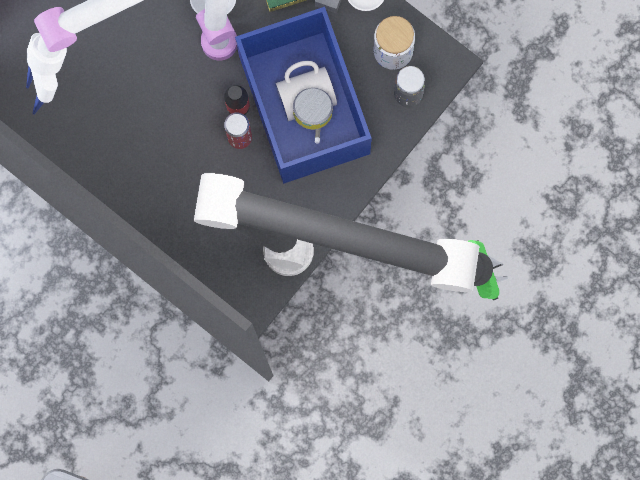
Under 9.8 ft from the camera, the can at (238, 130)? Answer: No
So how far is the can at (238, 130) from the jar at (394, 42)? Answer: 1.2 ft
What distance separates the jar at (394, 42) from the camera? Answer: 13.5 ft
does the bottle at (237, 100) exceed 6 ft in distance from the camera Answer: Yes
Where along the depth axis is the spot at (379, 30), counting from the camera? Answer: 13.5 ft
